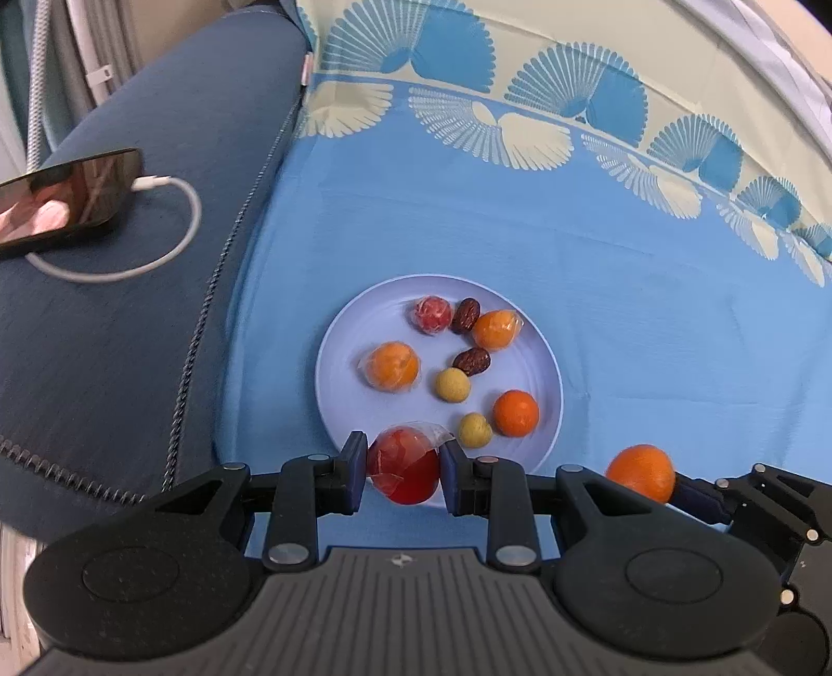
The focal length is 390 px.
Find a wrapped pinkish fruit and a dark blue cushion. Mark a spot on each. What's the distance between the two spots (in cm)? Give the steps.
Wrapped pinkish fruit: pixel (432, 313), depth: about 31.6 cm
Dark blue cushion: pixel (130, 338), depth: about 18.1 cm
Offset in the image plane: about 18.0 cm
Depth offset = 31.6 - 18.1 = 13.5 cm
Total distance = sqrt(offset in the image plane^2 + depth offset^2) = sqrt(18.0^2 + 13.5^2) = 22.5 cm
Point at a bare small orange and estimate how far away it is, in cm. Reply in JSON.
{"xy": [515, 412], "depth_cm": 28.0}
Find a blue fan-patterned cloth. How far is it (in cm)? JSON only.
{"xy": [624, 291], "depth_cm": 39.4}
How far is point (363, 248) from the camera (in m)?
0.372
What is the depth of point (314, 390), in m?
0.267
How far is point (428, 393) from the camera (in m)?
0.303
